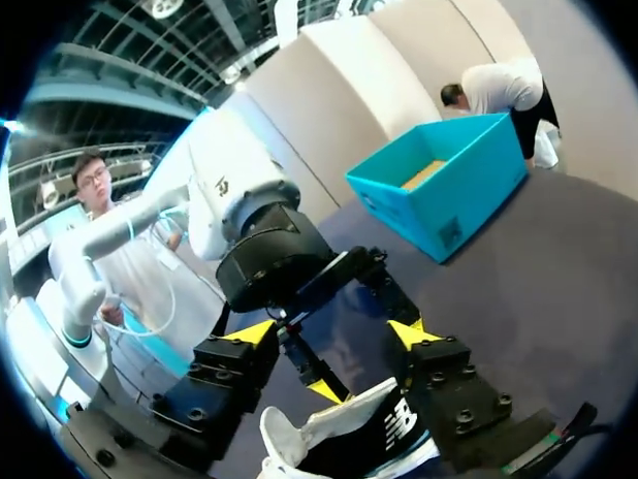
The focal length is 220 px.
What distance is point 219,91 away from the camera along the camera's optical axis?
4664mm

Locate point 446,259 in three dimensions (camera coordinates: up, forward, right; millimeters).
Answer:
(-33, 316, 211)

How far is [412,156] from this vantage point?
605 millimetres

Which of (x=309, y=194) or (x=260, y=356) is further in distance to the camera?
(x=309, y=194)

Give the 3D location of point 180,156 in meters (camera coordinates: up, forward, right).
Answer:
(0.676, 1.418, -1.140)

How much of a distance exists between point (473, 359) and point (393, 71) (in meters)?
1.990

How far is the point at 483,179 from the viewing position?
0.894ft

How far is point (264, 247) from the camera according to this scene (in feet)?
0.423

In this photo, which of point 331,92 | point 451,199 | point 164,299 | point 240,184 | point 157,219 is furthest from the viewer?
point 331,92

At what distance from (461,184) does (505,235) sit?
4.46 inches

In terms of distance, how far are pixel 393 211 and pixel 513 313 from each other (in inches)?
10.71

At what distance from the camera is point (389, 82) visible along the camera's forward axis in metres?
1.352

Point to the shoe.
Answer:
(349, 434)

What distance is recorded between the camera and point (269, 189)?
19.7 cm

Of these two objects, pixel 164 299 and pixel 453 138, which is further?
pixel 164 299

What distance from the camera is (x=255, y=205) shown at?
0.191 meters

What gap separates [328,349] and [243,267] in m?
0.285

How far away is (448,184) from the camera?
268 mm
